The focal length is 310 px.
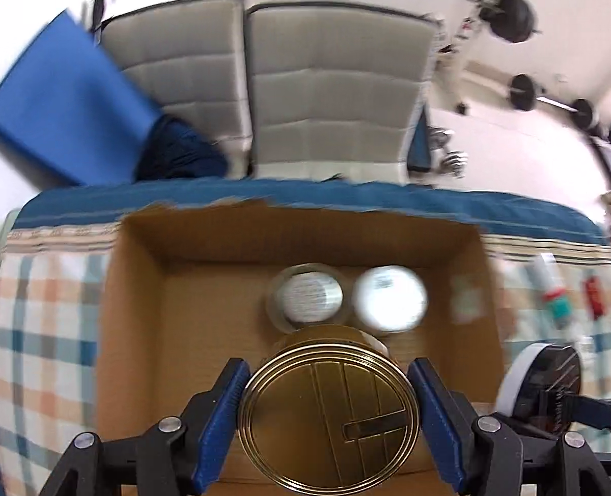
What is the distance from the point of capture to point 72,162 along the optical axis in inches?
19.40

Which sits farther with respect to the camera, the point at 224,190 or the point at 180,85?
the point at 180,85

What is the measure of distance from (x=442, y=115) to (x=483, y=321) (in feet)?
5.389

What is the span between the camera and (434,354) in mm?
309

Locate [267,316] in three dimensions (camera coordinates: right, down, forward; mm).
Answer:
(-40, 71, 320)

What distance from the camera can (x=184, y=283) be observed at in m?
0.326

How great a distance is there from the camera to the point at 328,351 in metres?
0.094

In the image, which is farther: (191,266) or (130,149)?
(130,149)

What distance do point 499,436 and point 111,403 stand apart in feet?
0.864

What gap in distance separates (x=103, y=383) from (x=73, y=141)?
0.541 m

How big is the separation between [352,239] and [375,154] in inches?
22.01

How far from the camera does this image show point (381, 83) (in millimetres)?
600

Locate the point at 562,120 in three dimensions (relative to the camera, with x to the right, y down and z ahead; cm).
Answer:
(202.7, -111.7, 174.9)

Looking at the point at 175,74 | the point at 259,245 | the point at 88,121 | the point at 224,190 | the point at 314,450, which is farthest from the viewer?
the point at 175,74

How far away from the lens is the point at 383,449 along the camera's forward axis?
0.086 metres

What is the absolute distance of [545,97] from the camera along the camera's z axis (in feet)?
5.624

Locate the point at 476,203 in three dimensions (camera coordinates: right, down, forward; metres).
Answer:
(0.234, -0.066, 0.387)

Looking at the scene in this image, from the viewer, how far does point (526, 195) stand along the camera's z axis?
4.460 ft

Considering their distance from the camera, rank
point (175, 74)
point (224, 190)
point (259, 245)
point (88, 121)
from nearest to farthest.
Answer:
point (259, 245) < point (224, 190) < point (88, 121) < point (175, 74)

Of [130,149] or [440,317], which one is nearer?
[440,317]

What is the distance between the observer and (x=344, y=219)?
26.4cm

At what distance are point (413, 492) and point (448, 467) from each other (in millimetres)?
222

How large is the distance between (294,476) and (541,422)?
12.8 centimetres
